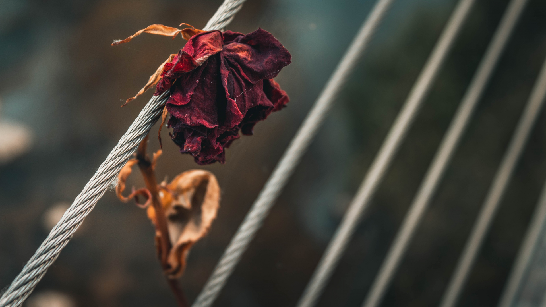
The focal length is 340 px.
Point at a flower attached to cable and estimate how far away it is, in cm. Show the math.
Pixel: (217, 87)
Edge pixels: (160, 141), (273, 36)
Size in the image = sqrt((273 - 160)**2 + (141 - 36)**2) = 154 px
Actual size ~ 4.4 cm
Depth = focal length * actual size / size in the image = 340 * 4.4 / 154 = 9.7 cm
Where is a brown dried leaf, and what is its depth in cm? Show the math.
Pixel: (188, 213)
Edge pixels: (170, 277), (198, 169)
Size in the image = sqrt((198 - 170)**2 + (277 - 169)**2) = 112 px
Actual size ~ 4.7 cm
Depth = focal length * actual size / size in the image = 340 * 4.7 / 112 = 14.3 cm
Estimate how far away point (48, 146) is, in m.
0.182
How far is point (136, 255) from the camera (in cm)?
20.2
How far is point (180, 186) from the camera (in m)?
0.144
